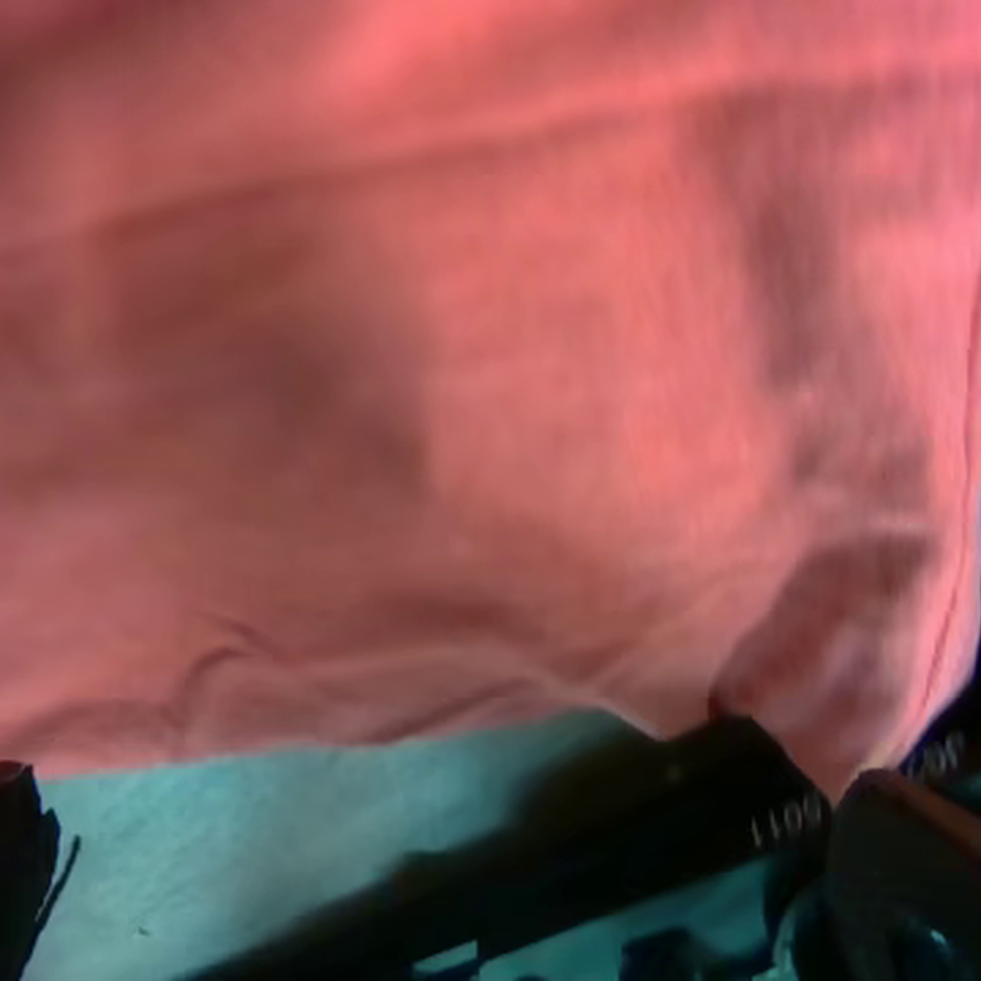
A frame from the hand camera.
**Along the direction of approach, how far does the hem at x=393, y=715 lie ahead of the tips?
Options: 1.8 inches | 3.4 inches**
3.4 inches

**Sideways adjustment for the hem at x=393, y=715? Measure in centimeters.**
1.1 centimeters left

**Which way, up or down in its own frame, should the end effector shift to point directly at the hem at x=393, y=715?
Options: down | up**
down

